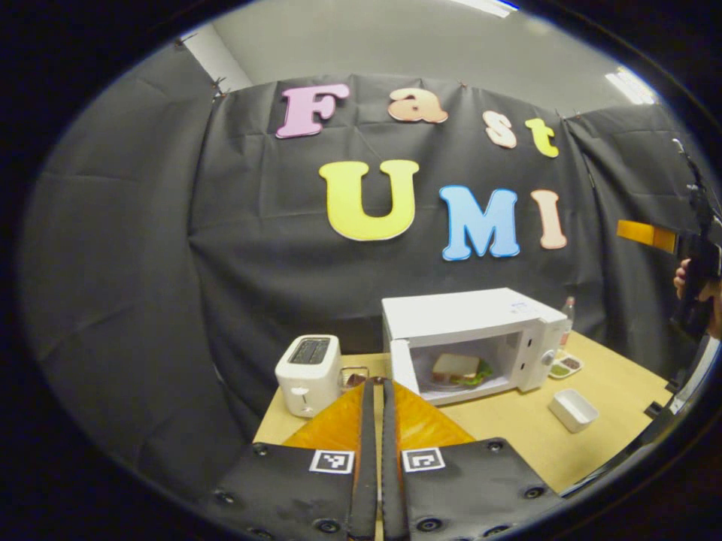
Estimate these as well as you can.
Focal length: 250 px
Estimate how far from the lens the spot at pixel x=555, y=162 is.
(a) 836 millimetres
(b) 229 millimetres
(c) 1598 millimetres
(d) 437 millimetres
a
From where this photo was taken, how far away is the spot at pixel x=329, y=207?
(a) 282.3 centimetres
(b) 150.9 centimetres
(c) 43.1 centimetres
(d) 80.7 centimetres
d
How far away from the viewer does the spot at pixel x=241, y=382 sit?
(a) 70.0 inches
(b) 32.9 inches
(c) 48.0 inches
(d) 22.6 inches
b
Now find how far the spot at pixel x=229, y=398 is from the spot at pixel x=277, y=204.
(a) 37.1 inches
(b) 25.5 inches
a
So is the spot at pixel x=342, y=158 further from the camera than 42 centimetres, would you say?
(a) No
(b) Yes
b
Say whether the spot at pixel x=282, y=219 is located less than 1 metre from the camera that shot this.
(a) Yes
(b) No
a
